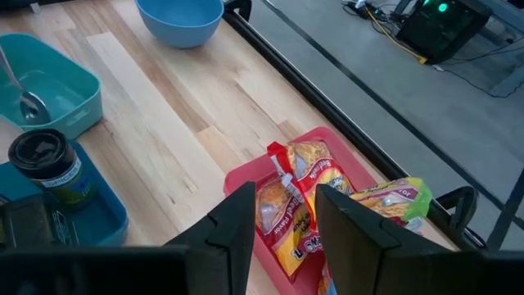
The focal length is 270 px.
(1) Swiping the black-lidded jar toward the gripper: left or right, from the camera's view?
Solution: Right
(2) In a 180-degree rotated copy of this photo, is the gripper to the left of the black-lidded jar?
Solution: Yes
